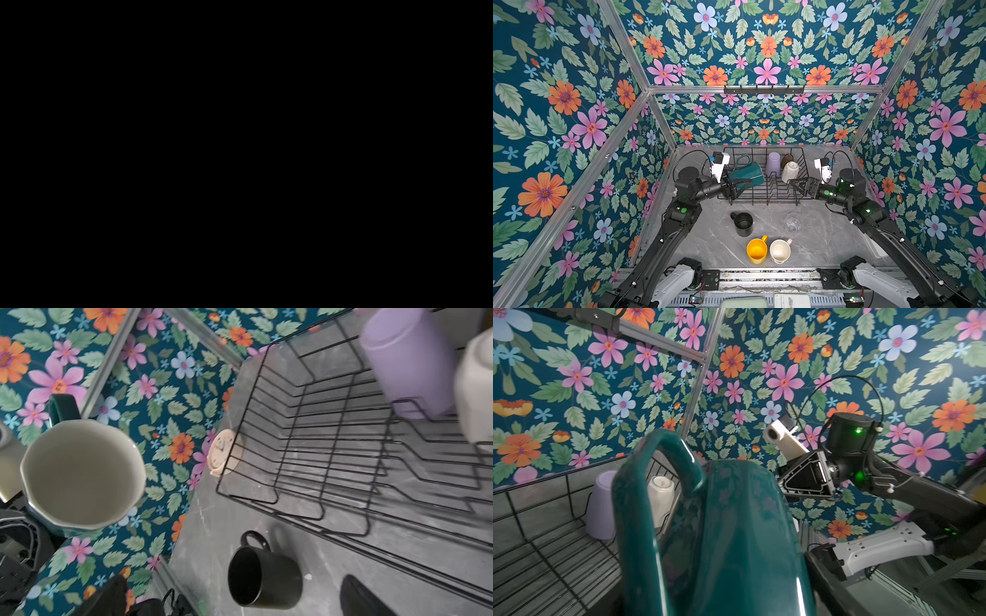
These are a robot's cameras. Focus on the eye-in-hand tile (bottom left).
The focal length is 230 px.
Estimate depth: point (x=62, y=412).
17.9 cm from the camera.
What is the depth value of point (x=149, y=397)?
Point (x=149, y=397) sits about 73.3 cm away.
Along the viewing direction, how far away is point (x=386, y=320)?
About 25.8 cm.
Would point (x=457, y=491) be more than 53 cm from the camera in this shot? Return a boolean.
False
